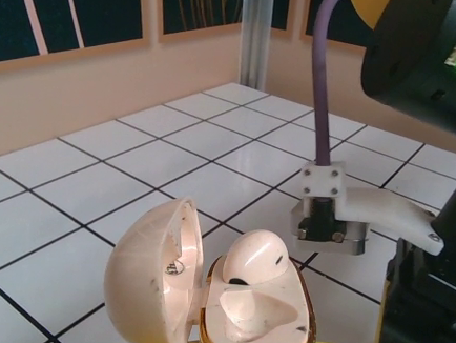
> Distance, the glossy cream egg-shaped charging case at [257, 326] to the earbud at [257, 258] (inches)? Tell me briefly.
Somewhere around 0.7 inches.
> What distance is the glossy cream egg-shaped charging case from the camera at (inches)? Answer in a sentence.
It's roughly 3.3 inches from the lens.
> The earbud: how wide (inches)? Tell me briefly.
About 0.6 inches, judging by the image.
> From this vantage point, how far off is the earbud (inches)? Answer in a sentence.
That's 3.7 inches.
